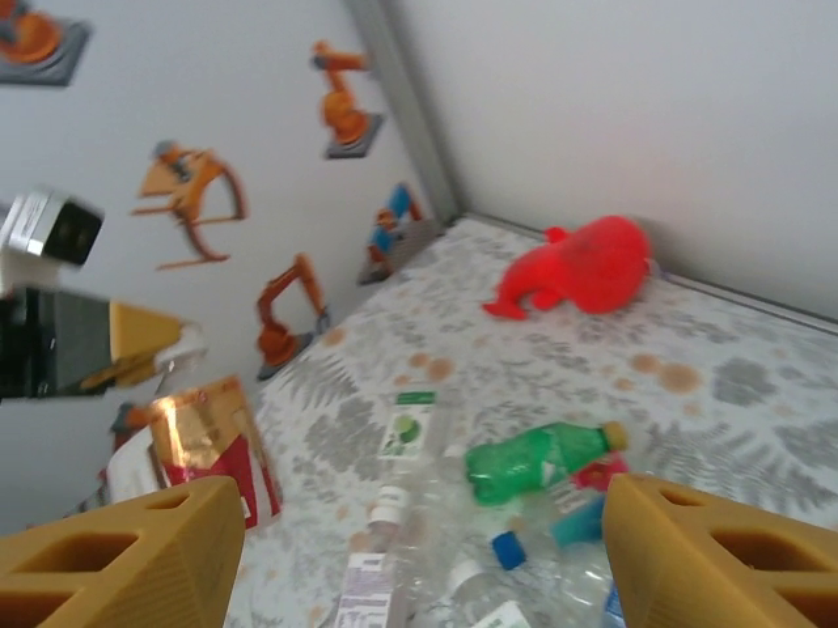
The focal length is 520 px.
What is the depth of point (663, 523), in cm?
7.3
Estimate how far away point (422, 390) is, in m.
0.689
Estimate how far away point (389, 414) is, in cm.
68.2
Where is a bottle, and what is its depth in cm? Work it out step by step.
Pixel: (537, 458)
Opposite edges: (470, 481), (623, 430)
Size in pixels = sqrt((623 - 470)^2 + (481 - 430)^2) = 161 px
Real size: about 15.8 cm
Depth = focal length * real size / size in pixels = 520 * 15.8 / 161 = 51.0 cm
